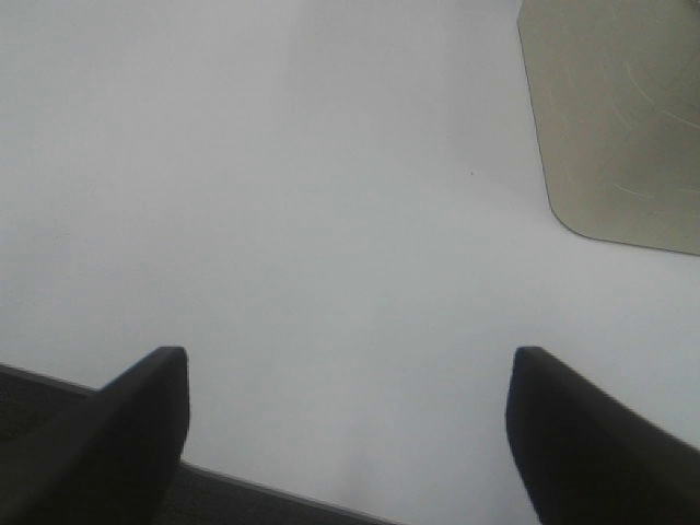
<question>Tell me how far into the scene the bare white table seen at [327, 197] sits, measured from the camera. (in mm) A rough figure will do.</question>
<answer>427 millimeters.</answer>
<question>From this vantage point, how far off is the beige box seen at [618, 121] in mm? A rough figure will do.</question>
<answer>363 millimeters.</answer>
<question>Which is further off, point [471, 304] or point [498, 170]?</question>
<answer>Point [498, 170].</answer>
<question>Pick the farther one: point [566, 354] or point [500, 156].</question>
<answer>Point [500, 156].</answer>
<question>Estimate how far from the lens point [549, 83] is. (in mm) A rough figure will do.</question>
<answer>477 millimeters.</answer>
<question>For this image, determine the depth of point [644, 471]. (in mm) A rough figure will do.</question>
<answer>73 millimeters.</answer>
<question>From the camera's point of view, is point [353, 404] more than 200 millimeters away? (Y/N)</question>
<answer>Y.</answer>
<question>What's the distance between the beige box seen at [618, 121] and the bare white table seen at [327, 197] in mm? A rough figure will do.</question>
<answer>209 millimeters.</answer>
